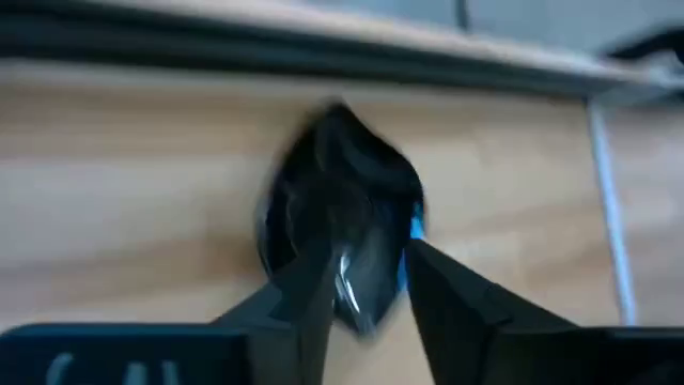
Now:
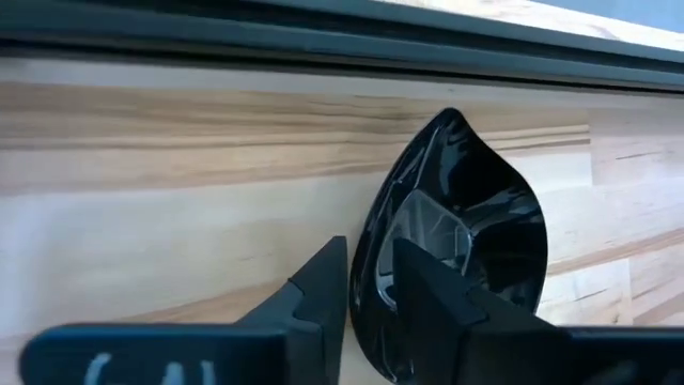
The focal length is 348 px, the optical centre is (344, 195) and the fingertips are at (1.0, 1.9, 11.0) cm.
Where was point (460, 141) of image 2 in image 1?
[349, 128]
